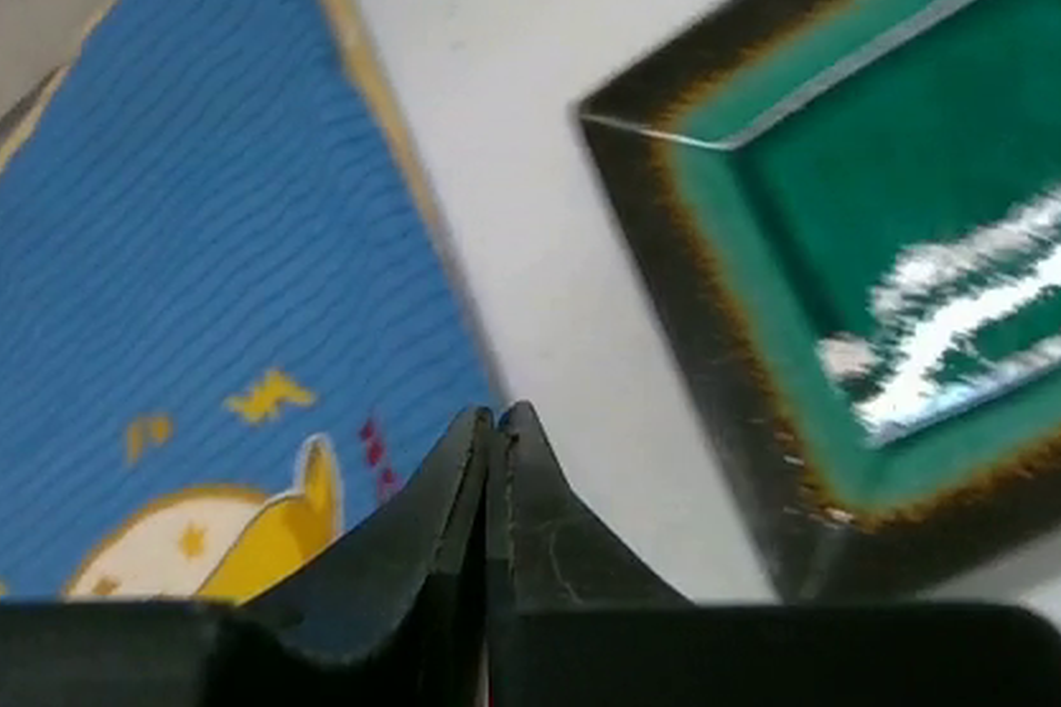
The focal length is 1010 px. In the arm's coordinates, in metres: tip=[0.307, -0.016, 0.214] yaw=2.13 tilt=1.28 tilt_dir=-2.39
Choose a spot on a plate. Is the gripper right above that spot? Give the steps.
Plate: at (988, 189)
Going straight down, the gripper lands at: (846, 540)
Offset right in the picture ≈ 0.054 m
Offset up in the picture ≈ 0.095 m
Picture right, in the arm's axes = (cos(yaw), sin(yaw)) = (cos(2.13), sin(2.13)) = (-0.531, 0.848)
Picture up, in the arm's axes = (-sin(yaw), cos(yaw)) = (-0.848, -0.531)
Move = offset right * picture right + offset up * picture up = 0.054 * (-0.531, 0.848) + 0.095 * (-0.848, -0.531) = (-0.109, -0.005) m
New position = tip + move = (0.307, -0.016) + (-0.109, -0.005) = (0.198, -0.021) m
Length of the move = sqrt((-0.109)^2 + (-0.005)^2) = 0.109 m
Lined up (within 0.02 m)? 0.109 >= 0.02, so no
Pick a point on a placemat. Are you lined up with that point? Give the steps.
Placemat: at (151, 319)
Going straight down, the gripper lands at: (846, 540)
Offset right in the picture ≈ -0.314 m
Offset up in the picture ≈ 0.124 m
Picture right, in the arm's axes = (cos(yaw), sin(yaw)) = (cos(2.13), sin(2.13)) = (-0.531, 0.848)
Picture up, in the arm's axes = (-sin(yaw), cos(yaw)) = (-0.848, -0.531)
Move = offset right * picture right + offset up * picture up = -0.314 * (-0.531, 0.848) + 0.124 * (-0.848, -0.531) = (0.062, -0.332) m
New position = tip + move = (0.307, -0.016) + (0.062, -0.332) = (0.369, -0.348) m
Length of the move = sqrt(0.062^2 + (-0.332)^2) = 0.338 m
Lined up (within 0.02 m)? 0.338 >= 0.02, so no
